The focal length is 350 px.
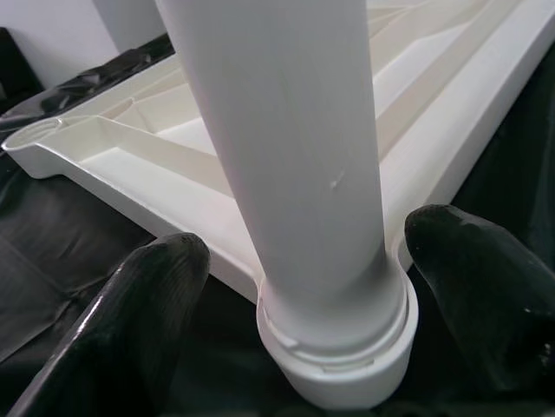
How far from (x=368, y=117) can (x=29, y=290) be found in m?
0.227

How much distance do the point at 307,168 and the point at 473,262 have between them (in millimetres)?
39

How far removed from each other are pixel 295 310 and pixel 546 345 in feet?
0.165

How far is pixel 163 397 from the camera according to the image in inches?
2.73

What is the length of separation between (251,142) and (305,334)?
0.052 meters

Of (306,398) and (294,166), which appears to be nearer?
(294,166)

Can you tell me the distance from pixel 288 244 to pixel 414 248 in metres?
0.036

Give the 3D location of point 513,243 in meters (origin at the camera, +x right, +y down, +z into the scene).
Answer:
(0.048, 0.008, 0.071)

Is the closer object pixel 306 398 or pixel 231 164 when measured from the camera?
pixel 231 164

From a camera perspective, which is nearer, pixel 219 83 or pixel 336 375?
pixel 219 83

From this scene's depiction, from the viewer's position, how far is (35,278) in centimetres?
21.3

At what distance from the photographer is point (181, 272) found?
81 mm

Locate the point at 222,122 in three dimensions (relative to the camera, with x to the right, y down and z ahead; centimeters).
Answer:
(-1.1, -1.5, 6.6)

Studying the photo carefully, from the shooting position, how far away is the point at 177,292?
0.077m

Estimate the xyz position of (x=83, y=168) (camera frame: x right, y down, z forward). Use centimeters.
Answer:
(-12.9, -2.3, 22.9)

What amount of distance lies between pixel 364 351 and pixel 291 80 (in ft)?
0.216

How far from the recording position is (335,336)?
8.6 cm

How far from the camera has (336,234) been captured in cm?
7.4

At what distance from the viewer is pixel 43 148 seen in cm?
27.1

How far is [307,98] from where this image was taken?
2.42 inches

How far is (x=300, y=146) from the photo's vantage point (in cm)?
6.4
